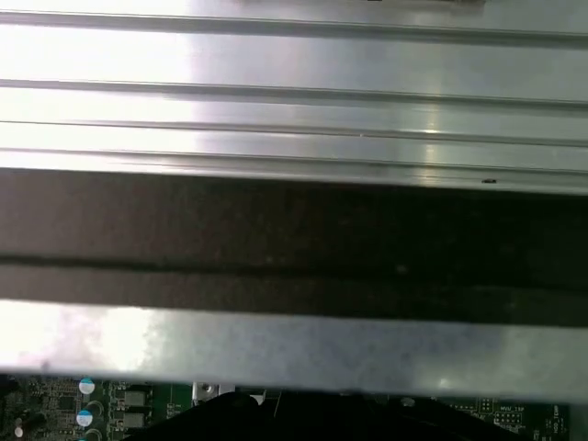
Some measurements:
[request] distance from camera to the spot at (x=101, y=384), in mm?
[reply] 176
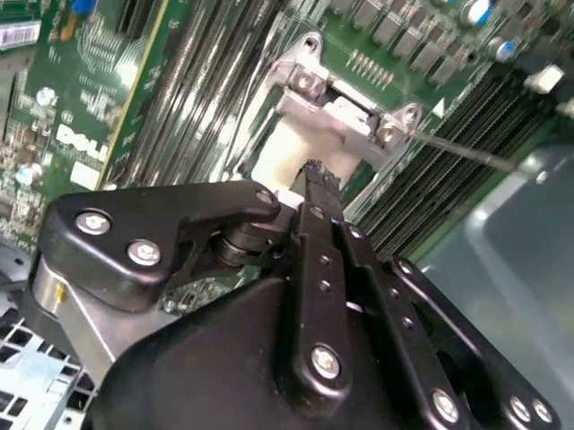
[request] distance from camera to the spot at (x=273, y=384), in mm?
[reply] 61
